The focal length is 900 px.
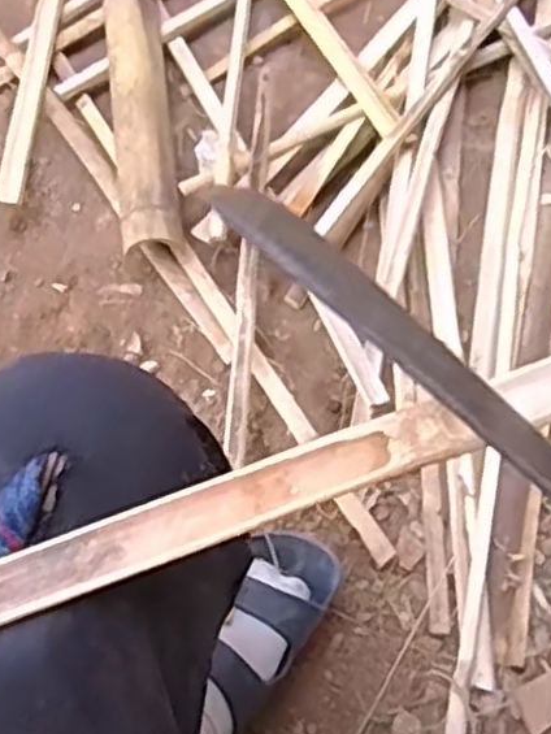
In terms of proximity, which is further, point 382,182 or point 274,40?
point 274,40

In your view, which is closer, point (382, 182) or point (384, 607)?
point (384, 607)

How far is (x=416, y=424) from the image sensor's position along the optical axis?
37.3cm

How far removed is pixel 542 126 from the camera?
3.554ft

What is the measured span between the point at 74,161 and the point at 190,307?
0.822 ft

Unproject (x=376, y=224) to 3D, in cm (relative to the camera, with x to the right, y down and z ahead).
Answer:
(11.6, -16.5, 104.1)

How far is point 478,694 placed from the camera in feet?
2.530

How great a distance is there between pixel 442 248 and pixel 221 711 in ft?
1.807

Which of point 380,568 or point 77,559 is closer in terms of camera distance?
point 77,559

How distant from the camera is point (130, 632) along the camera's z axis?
398 mm

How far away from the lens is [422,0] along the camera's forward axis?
1126 millimetres

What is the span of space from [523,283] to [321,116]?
1.011 feet

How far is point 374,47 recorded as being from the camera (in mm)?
1132

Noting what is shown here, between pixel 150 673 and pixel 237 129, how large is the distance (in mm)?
745

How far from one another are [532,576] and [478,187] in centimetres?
46.9

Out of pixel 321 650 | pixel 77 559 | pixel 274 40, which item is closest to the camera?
pixel 77 559

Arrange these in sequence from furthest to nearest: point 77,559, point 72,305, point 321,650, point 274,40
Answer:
point 274,40 > point 72,305 > point 321,650 > point 77,559

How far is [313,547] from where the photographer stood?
78.9 cm

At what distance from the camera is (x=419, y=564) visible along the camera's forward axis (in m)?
0.835

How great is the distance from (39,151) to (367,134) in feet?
1.281

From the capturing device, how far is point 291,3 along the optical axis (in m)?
1.159

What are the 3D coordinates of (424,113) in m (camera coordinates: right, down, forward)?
(0.172, -0.293, 1.041)

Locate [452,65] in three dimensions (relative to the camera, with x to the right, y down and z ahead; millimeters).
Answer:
(215, -365, 1089)
